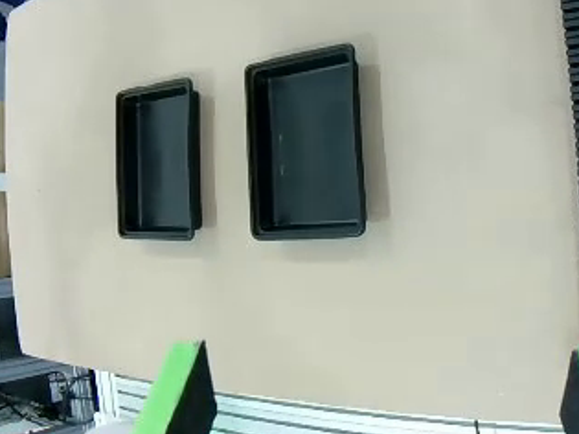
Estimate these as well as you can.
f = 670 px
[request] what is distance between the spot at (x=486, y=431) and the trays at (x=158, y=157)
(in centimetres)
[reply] I get 52.5 cm.
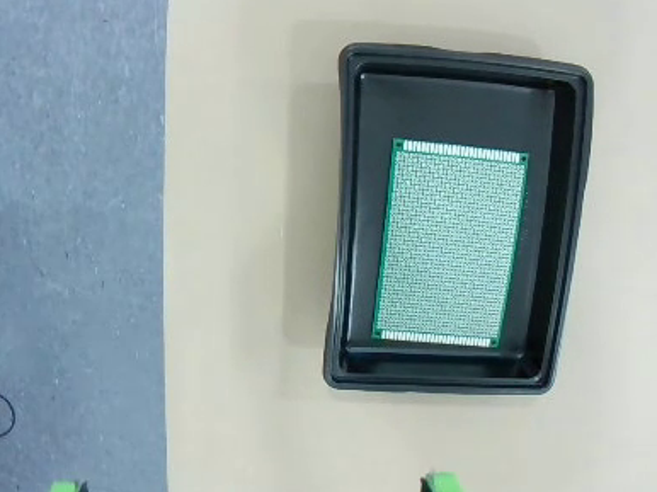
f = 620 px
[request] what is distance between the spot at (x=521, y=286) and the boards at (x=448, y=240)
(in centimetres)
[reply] I get 5.5 cm.
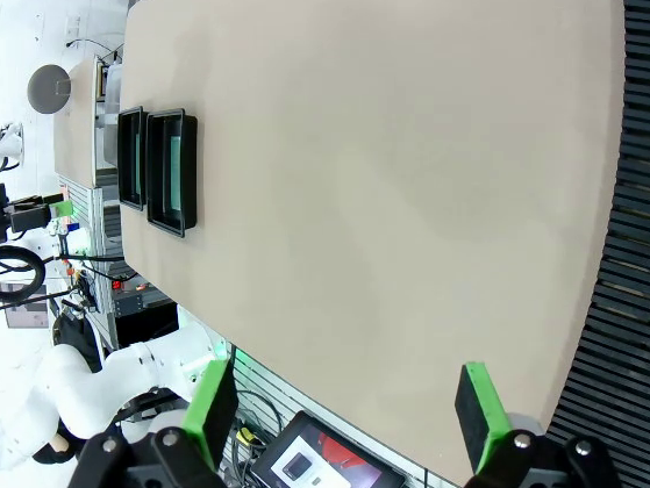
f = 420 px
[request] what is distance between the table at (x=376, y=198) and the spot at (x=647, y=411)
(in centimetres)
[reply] I get 28.1 cm.
